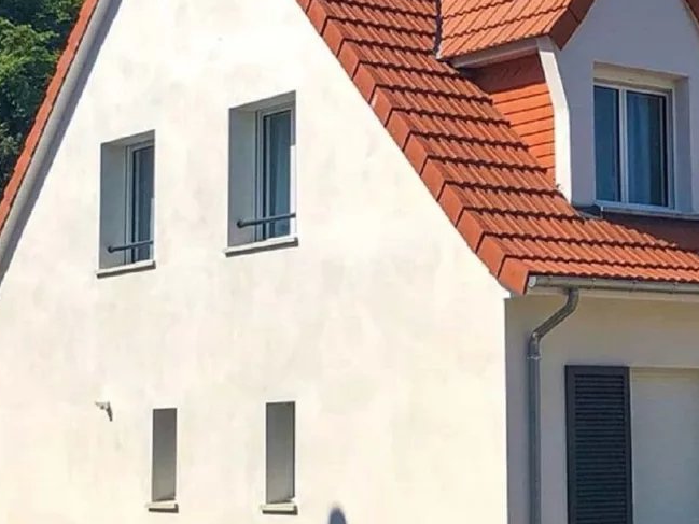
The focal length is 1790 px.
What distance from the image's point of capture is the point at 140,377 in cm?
2092

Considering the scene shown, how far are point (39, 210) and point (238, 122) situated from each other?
184 inches

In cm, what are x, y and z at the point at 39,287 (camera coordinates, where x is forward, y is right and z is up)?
(2311, -390, -32)

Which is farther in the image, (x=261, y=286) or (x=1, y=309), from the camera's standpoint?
(x=1, y=309)

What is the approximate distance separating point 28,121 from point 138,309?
26573mm

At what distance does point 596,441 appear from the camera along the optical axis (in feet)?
53.1

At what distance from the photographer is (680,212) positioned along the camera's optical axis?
689 inches

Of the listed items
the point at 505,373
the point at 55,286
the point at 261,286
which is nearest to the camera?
the point at 505,373

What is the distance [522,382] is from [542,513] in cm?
118

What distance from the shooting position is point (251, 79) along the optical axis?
19212 mm

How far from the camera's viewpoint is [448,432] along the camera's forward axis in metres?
16.3

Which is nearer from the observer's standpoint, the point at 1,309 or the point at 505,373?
the point at 505,373

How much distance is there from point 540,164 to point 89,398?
7.28m

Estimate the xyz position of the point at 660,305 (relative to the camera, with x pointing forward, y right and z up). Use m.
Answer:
(16.79, 2.94, -0.41)

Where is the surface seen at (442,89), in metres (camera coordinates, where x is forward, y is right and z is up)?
(17.60, 0.91, 1.70)

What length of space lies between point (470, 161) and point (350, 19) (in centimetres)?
232

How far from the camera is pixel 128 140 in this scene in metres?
21.6

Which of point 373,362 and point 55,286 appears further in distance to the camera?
point 55,286

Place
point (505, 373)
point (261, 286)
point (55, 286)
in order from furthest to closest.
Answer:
point (55, 286), point (261, 286), point (505, 373)

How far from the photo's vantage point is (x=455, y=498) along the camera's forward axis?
16214mm

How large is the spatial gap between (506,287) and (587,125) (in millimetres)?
2425

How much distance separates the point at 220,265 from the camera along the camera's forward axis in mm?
19647

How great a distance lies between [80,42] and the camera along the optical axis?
2240cm
